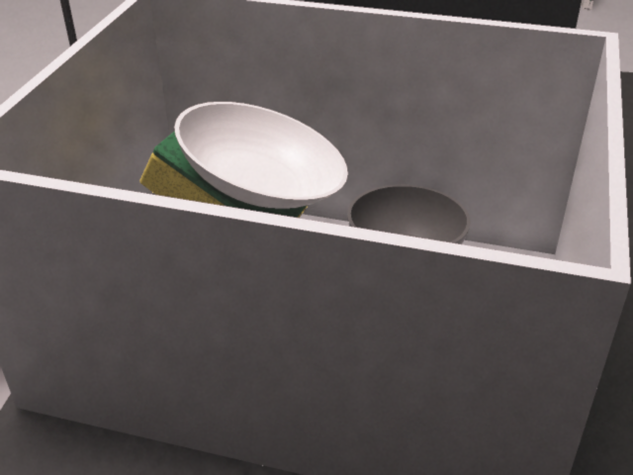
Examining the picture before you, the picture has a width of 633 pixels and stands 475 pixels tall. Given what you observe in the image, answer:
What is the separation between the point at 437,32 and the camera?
0.640 m

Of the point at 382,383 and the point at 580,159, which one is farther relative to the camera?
the point at 580,159

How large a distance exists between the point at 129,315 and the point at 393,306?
17.5 centimetres

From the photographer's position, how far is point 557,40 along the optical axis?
61.7 cm

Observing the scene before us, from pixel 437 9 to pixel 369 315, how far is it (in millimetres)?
409

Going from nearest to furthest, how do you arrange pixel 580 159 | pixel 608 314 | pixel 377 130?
1. pixel 608 314
2. pixel 580 159
3. pixel 377 130

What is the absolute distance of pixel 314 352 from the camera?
47.7 cm

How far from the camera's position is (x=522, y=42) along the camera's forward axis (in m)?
0.626

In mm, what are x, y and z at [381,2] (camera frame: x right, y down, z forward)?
(64, -232, 782)

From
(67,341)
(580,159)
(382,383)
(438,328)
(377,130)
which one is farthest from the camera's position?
(377,130)

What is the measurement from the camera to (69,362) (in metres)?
0.552

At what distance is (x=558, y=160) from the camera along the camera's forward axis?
26.79 inches

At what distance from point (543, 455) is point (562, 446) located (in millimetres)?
15

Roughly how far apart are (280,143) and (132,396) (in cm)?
21.8

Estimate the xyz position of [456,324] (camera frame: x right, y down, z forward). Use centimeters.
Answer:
(7.6, 4.7, 43.1)

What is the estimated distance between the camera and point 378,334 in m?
0.453

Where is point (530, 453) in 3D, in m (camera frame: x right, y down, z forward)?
(0.130, 0.131, 0.479)

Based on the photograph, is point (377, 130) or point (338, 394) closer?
point (338, 394)

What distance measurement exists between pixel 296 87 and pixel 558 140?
232 millimetres

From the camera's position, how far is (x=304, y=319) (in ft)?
1.514

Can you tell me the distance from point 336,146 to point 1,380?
105.9 cm

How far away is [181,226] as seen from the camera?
44.3cm
